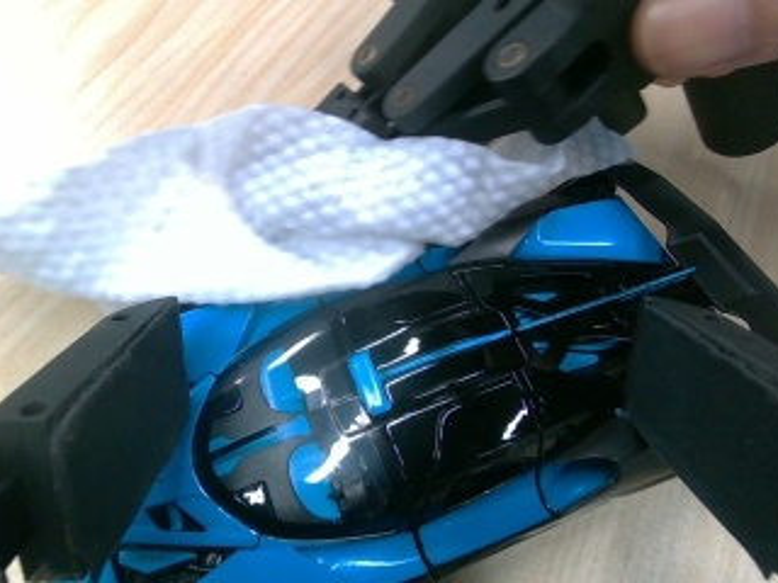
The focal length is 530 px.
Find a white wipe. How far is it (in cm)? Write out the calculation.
Pixel: (263, 205)
Edges: (245, 111), (265, 296)
Apparent size = sqrt((265 - 245)^2 + (296 - 111)^2) = 186 px
Real size ≈ 3.6 cm
Distance from the camera = focal length * real size / apparent size = 530 * 3.6 / 186 = 10.3 cm
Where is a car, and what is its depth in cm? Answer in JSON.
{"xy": [407, 428], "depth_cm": 8.9}
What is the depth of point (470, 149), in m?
0.101
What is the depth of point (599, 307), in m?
0.096
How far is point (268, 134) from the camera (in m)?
0.101
